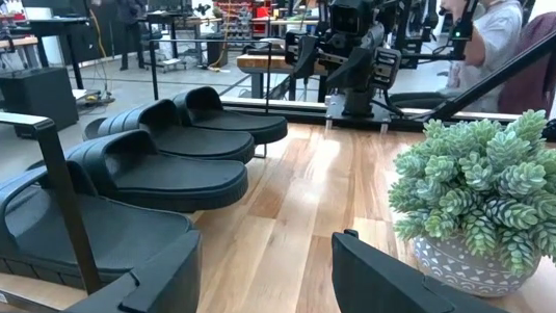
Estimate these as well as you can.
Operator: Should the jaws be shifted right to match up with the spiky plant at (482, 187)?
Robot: Yep
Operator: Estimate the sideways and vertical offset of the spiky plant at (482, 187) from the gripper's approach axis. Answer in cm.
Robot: 16.4 cm right; 2.5 cm down
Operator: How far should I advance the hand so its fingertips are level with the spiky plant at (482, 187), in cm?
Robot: Roughly 13.2 cm
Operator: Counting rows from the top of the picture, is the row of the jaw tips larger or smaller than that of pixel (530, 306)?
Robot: Smaller
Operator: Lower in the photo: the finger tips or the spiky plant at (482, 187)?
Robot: The finger tips
